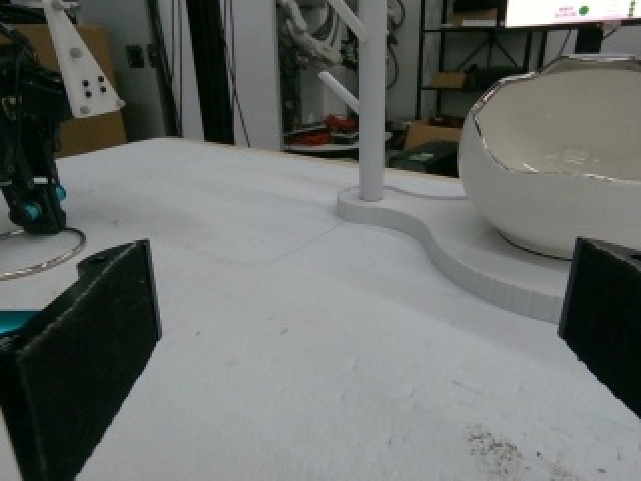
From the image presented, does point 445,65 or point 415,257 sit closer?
point 415,257

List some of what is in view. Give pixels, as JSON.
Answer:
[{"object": "ring", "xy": [39, 263]}]

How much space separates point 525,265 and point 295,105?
309.2 centimetres

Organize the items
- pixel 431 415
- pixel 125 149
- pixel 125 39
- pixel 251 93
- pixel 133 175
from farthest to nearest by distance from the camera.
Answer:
pixel 251 93 > pixel 125 39 > pixel 125 149 > pixel 133 175 > pixel 431 415

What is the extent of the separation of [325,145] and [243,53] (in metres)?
0.860

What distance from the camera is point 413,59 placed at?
322.9 centimetres

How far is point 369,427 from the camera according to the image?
163 millimetres

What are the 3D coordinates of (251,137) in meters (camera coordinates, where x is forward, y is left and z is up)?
(2.666, 0.425, 0.634)

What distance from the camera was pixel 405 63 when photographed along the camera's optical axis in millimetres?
3271

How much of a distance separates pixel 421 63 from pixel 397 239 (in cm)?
318.6

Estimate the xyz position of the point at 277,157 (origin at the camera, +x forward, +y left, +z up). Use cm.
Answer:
(56.0, 5.6, 10.7)

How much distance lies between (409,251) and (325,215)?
9.4 cm

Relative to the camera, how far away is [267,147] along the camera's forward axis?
279.5 cm

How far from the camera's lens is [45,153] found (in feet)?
1.083

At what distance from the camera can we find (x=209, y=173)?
501 mm

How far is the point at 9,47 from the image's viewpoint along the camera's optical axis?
28.5 centimetres

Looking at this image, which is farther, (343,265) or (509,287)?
(343,265)

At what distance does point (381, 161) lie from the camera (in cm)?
35.1
